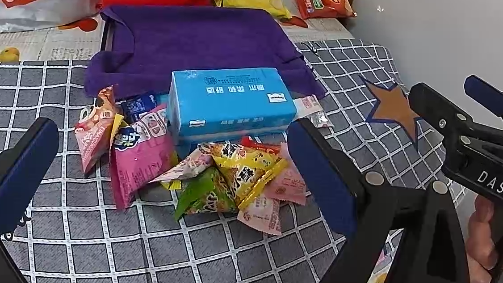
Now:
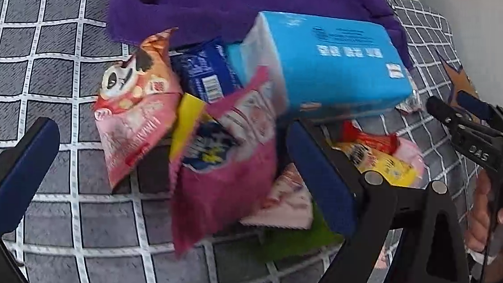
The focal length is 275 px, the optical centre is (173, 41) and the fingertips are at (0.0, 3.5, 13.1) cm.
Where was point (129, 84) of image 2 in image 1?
[92, 114]
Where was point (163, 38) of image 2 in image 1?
[109, 89]
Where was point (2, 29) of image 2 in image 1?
[18, 90]
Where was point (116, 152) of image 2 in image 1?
[86, 149]
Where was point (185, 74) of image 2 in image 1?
[128, 112]
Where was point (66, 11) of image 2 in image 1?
[59, 79]
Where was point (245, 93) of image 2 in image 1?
[147, 114]
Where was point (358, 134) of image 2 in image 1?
[251, 143]
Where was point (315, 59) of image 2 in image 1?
[202, 96]
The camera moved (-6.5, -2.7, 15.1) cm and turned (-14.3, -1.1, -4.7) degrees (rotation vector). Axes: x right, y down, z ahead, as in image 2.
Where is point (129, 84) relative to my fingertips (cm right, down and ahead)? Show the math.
In image 1: (92, 114)
Lens distortion: too large to triangulate
Estimated depth ≈ 16.7 cm
Right of the camera = (x − centre x) × depth / focal length = (129 − 173) × 16.7 / 275 = -2.7 cm
Down from the camera = (y − centre y) × depth / focal length = (84 − 41) × 16.7 / 275 = 2.6 cm
Offset = (right, down, depth) − fingertips = (-2.7, 2.6, 16.7) − (0.0, 3.5, 13.1) = (-2.7, -0.9, 3.6) cm
If I closed now, would that point be between the fingertips? no
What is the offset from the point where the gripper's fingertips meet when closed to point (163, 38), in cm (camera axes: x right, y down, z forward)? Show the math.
In image 1: (109, 89)
Lens distortion: small
With the camera's turn undone = (109, 89) rotated by (14.3, 1.1, 4.7) degrees = (114, 15)
Shift in x = 114 − 163 = -49 px
Pixels from centre = 114 − 173 = -59 px
Depth = (focal length × move right − pixels from centre × move ahead) / shift = (275 × (-6.5) − (-59) × 15.1) / (-49) = (-1787.5 − (-890.9)) / (-49) = -896.6 / (-49) = 18.3 cm
Right of the camera = (x − centre x) × depth / focal length = (163 − 173) × 18.3 / 275 = -0.7 cm
Down from the camera = (y − centre y) × depth / focal length = (38 − 41) × 18.3 / 275 = -0.2 cm
Offset = (right, down, depth) − fingertips = (-0.7, -0.2, 18.3) − (0.0, 3.5, 13.1) = (-0.7, -3.7, 5.2) cm
If I closed now, would that point be between the fingertips? no
